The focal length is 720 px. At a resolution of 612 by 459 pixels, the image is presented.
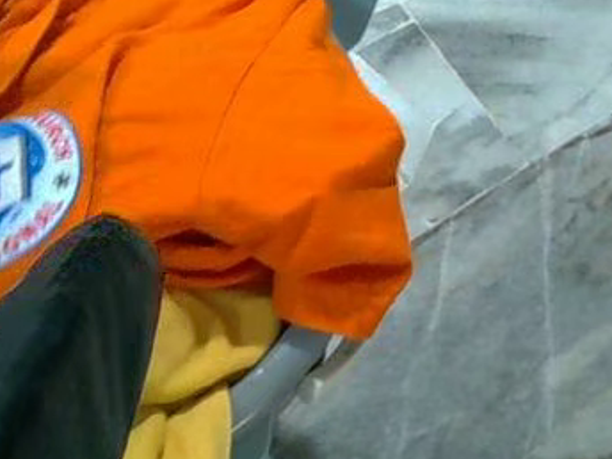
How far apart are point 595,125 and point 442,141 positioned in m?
0.249

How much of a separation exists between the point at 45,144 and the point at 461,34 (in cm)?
98.7

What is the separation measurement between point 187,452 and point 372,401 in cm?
63.6

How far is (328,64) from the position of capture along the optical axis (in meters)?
0.298

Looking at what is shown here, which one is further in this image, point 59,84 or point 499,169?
point 499,169

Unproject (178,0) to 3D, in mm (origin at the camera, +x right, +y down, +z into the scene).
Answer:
(-55, -98, 310)

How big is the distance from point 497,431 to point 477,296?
177 mm

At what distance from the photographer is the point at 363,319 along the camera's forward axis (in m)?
0.281

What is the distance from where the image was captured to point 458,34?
44.84 inches

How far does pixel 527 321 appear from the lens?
0.932 metres

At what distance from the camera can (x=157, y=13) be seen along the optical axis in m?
0.306

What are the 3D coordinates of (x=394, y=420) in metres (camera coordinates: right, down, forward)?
(0.107, 0.232, 0.859)

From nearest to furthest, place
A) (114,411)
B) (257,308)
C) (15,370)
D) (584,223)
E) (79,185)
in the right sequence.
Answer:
(15,370) → (114,411) → (79,185) → (257,308) → (584,223)

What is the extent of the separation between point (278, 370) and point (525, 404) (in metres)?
0.680

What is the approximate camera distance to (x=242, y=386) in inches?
11.05

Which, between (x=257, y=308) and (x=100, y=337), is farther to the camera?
(x=257, y=308)

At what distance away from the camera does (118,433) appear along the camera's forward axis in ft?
0.289

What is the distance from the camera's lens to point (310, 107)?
11.03 inches

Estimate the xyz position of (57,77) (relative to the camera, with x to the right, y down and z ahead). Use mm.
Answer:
(-97, -59, 284)

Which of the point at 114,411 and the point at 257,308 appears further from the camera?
the point at 257,308

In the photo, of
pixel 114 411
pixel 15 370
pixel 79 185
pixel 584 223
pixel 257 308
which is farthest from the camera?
pixel 584 223

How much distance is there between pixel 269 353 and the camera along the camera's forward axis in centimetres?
28.9

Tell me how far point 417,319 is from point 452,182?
218 mm
